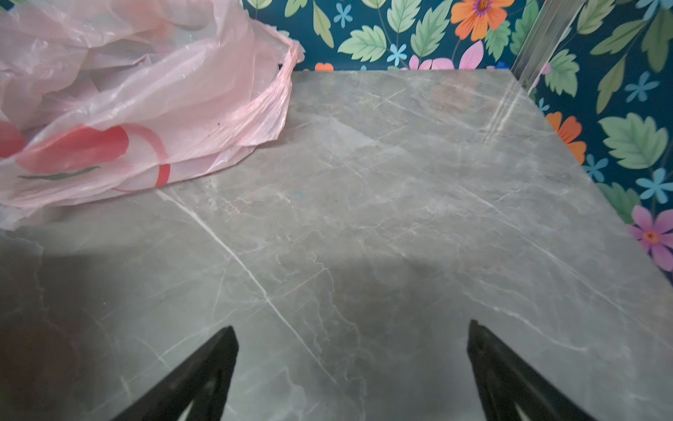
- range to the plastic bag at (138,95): 17.0 centimetres
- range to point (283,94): 23.1 centimetres
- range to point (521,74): 40.1 centimetres
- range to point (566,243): 20.9 centimetres
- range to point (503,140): 28.4 centimetres
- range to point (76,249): 20.7 centimetres
